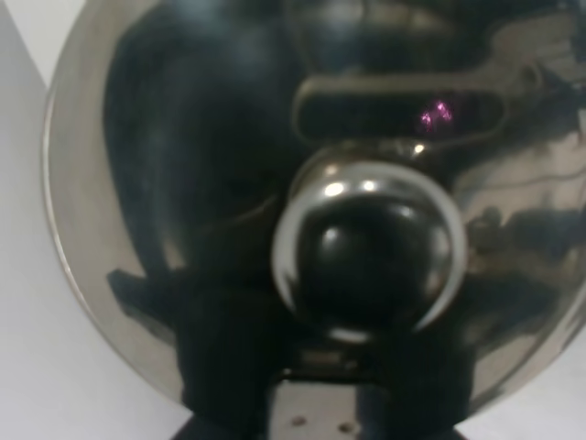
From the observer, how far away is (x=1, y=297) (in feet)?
1.05

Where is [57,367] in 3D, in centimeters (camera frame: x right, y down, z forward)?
(-14.0, 8.3, 32.7)

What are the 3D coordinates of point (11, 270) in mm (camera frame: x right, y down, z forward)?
(-166, 27, 325)

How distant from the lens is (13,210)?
330 mm

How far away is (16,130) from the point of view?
1.094ft

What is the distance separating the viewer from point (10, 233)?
1.074ft

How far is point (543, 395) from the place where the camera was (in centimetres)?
22.0

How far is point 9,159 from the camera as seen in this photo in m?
0.33

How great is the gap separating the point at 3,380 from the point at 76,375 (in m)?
0.04

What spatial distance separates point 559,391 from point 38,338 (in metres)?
0.27

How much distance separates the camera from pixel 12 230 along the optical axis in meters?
0.33

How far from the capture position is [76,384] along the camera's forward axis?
329 millimetres

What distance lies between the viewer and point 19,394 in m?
0.32

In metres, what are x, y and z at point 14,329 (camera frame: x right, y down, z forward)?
(-0.162, 0.061, 0.321)
